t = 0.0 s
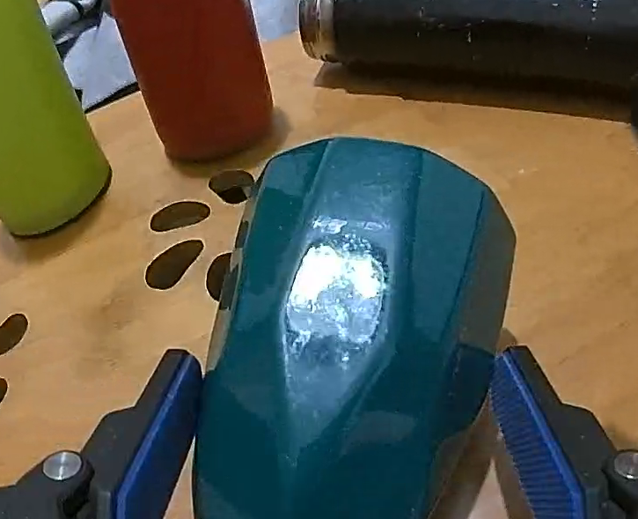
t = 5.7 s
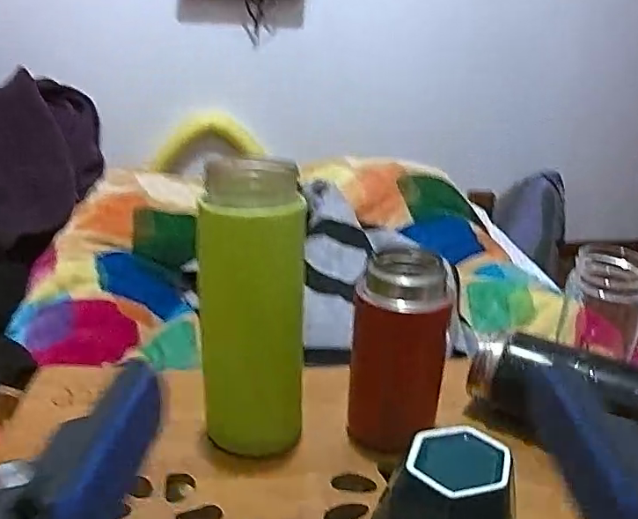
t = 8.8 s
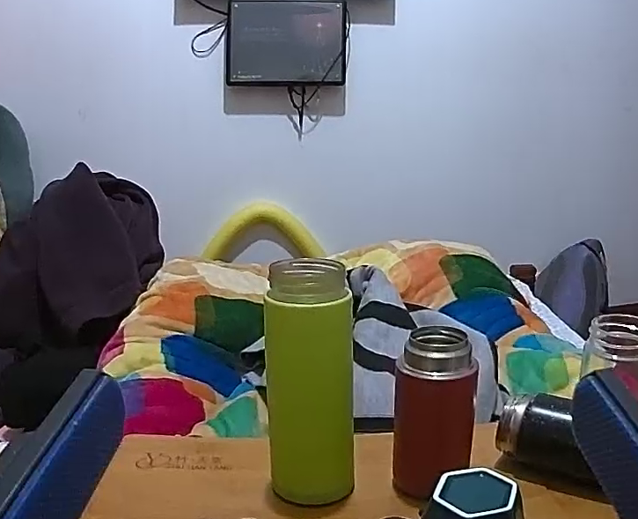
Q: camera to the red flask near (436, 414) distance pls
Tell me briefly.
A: The camera is 14.6 inches from the red flask near (436, 414).
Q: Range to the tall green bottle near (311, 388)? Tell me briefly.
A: It's roughly 14.6 inches from the lens.
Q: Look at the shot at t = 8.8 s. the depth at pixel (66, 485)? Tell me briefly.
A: Looks like 3.5 inches.
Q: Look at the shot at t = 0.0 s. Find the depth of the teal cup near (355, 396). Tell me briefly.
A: 3.9 inches from the camera.
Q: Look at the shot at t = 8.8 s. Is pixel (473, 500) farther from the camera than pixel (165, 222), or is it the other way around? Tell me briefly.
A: Pixel (165, 222) sits farther back.
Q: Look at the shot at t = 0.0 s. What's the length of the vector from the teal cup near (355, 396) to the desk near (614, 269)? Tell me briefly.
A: ~5.2 inches
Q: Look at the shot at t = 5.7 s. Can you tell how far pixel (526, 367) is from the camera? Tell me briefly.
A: Close to 13.7 inches.
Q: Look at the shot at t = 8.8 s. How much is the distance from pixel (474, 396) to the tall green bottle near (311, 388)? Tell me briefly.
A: Looks like 4.7 inches.
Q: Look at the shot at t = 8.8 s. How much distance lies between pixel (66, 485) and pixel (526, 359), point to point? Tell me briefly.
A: Roughly 31.5 inches in a straight line.
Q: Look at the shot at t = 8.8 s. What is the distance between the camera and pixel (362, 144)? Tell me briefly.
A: 74.7 inches.
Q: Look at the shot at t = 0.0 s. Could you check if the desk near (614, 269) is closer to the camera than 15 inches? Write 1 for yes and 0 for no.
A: 1
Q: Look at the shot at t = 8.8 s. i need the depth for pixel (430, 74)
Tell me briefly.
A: Looks like 72.5 inches.
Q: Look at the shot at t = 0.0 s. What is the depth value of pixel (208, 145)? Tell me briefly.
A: Around 9.8 inches.
